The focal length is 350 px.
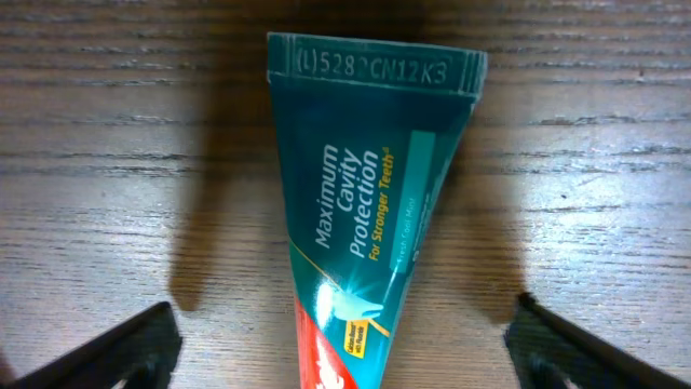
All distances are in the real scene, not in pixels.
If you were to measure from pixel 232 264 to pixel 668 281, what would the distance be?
0.112 metres

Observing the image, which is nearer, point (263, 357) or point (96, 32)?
point (96, 32)

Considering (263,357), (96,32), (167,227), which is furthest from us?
(263,357)

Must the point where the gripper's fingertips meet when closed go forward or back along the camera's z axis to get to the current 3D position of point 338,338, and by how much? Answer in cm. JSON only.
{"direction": "back", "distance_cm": 2.0}

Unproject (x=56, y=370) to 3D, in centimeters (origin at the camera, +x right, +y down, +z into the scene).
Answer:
(-5.1, 3.0, 6.0)

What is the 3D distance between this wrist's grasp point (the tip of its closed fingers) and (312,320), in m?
0.021

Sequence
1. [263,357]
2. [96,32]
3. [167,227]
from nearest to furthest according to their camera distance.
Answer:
1. [96,32]
2. [167,227]
3. [263,357]

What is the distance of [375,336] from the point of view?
2.98 inches

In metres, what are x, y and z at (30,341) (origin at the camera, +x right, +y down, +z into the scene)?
(-0.101, 0.047, 0.111)

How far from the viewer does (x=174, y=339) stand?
0.306 feet

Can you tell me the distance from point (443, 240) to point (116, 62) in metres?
0.076

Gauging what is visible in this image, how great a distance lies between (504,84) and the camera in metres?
0.063

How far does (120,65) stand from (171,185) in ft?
0.084

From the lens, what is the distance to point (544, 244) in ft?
0.274

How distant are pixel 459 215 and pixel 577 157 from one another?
0.026 metres

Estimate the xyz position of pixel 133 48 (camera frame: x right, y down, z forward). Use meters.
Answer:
(-0.037, -0.026, 0.061)

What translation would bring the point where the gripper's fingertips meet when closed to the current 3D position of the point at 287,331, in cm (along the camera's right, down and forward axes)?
(-1.7, 0.7, 0.9)

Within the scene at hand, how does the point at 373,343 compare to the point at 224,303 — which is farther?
the point at 224,303

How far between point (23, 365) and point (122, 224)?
84 millimetres

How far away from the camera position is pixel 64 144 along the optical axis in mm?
71

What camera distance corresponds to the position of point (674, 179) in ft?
0.239

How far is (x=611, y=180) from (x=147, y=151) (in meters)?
0.097

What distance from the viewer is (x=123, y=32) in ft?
0.195

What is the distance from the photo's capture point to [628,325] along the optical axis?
0.328 feet

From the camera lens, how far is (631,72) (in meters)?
0.062

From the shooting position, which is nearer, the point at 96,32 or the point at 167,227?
the point at 96,32

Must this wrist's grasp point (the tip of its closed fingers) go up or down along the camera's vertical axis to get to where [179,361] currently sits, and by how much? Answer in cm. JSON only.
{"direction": "down", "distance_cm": 2.1}
